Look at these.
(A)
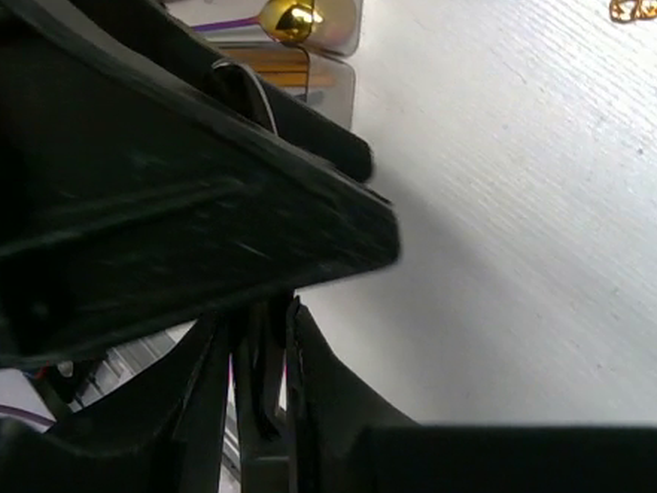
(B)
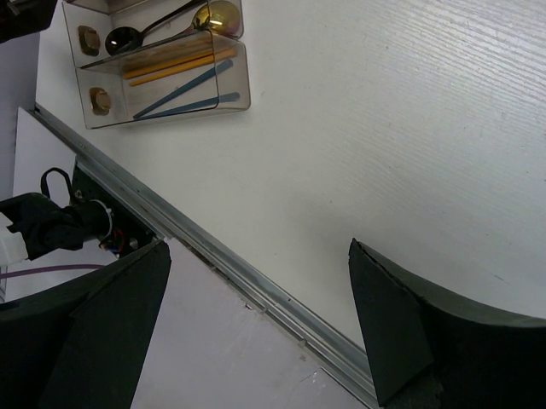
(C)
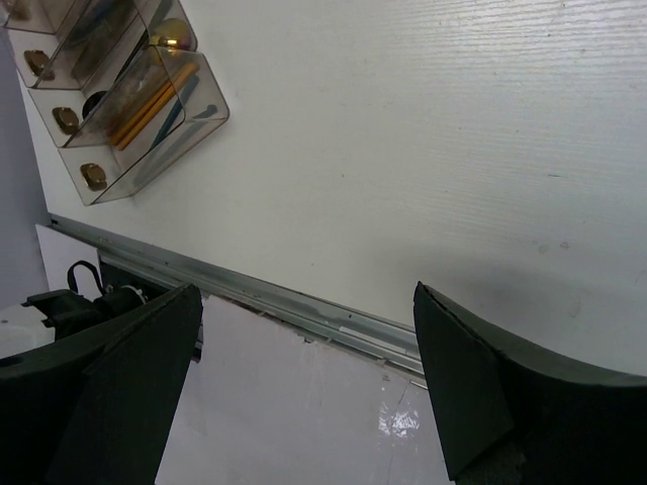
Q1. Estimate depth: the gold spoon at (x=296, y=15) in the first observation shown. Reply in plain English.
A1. The camera sees the gold spoon at (x=296, y=15) in the first observation shown at a depth of 34 centimeters.

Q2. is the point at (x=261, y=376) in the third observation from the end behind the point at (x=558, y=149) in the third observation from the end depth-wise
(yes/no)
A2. No

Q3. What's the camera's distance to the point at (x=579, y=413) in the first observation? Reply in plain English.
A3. The camera sees the point at (x=579, y=413) in the first observation at a depth of 32 centimeters.

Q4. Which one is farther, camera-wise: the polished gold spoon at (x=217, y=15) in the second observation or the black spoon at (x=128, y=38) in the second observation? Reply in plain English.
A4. Comparing how far the polished gold spoon at (x=217, y=15) in the second observation and the black spoon at (x=128, y=38) in the second observation are from the camera, the farther is the black spoon.

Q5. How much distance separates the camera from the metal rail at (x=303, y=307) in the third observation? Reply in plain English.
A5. The metal rail at (x=303, y=307) in the third observation sits 45 centimeters from the camera.

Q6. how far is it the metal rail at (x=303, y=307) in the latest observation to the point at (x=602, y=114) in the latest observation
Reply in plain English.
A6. The segment joining the metal rail at (x=303, y=307) in the latest observation and the point at (x=602, y=114) in the latest observation has a length of 32 centimeters.

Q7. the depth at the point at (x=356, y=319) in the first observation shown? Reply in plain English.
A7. The point at (x=356, y=319) in the first observation shown sits 37 centimeters from the camera.

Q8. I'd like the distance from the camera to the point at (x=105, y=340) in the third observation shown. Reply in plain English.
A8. The point at (x=105, y=340) in the third observation shown appears at a camera distance of 9 centimeters.

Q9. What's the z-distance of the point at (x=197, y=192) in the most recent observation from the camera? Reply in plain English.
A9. The distance between the lens and the point at (x=197, y=192) in the most recent observation is 48 centimeters.

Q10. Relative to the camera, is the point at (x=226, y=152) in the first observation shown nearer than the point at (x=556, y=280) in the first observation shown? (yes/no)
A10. Yes

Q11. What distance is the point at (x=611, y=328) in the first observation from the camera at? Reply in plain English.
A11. From where the picture was taken, the point at (x=611, y=328) in the first observation is about 31 centimeters away.

